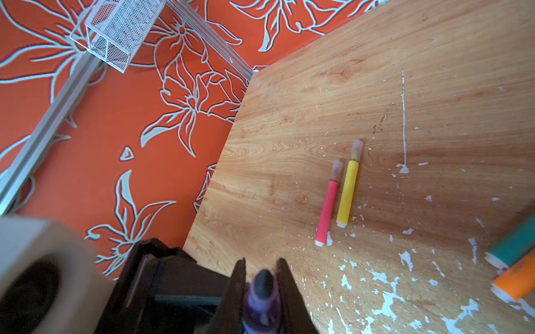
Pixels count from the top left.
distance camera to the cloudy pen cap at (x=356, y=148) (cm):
30.6
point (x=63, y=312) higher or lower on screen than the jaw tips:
lower
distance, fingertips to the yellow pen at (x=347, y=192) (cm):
23.6
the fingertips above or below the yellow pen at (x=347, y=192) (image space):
below
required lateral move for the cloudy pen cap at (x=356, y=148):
right
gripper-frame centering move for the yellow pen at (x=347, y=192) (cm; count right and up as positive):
13.6, -8.1
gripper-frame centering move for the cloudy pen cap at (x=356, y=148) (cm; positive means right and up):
15.9, -3.2
